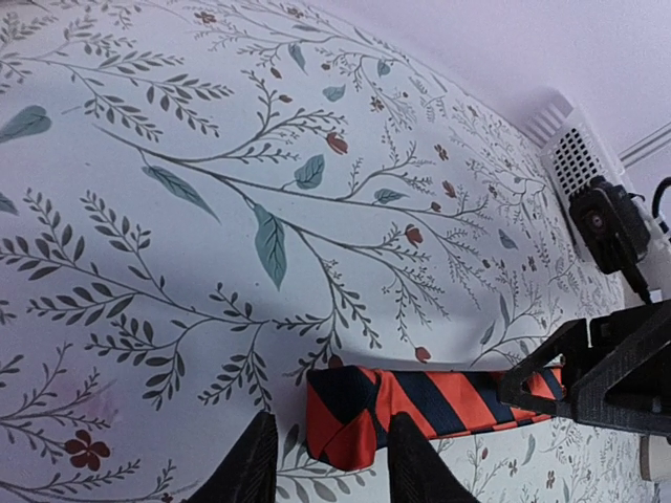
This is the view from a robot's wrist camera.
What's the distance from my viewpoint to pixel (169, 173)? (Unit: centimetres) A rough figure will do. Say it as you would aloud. fourteen centimetres
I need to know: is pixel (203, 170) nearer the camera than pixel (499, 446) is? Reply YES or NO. YES
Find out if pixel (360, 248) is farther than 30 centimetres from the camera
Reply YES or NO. NO
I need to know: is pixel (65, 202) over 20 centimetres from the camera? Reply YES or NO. NO
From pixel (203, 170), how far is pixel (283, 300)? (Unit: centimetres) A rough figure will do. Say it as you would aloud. seven centimetres
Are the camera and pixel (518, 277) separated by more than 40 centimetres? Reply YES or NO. NO
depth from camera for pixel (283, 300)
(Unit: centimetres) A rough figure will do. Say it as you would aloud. fifteen centimetres
